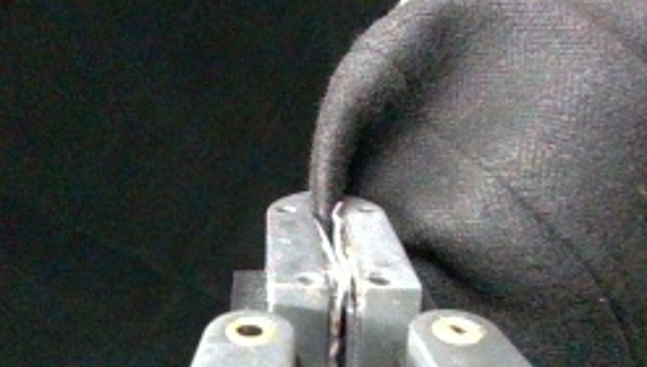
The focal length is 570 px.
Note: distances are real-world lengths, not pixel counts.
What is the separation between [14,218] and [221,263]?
1.553 ft

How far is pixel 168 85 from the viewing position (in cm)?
117.5

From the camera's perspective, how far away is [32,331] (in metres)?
1.111

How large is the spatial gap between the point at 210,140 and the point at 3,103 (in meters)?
0.427

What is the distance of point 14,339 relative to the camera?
109.5cm

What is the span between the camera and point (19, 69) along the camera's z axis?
998 millimetres

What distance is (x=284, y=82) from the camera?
1346 mm

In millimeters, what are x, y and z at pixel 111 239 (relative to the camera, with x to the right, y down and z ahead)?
(-449, 119, 1166)

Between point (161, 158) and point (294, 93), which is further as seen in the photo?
point (294, 93)

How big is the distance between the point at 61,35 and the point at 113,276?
50.4 cm

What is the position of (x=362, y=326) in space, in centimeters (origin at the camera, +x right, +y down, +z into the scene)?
(0.6, 2.1, 8.2)

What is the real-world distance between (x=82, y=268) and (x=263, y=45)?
62.7cm

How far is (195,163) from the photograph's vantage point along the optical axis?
1.245 metres

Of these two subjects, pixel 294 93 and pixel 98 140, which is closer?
pixel 98 140

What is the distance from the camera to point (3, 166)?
1.014 meters

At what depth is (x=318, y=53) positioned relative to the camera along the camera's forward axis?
54.69 inches

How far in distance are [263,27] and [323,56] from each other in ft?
0.606

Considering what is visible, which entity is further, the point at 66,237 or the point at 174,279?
the point at 174,279

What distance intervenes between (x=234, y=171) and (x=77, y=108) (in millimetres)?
379

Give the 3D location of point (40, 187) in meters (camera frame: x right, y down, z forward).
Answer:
(-0.550, 0.007, 1.061)

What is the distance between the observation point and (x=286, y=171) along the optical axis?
1.398 metres
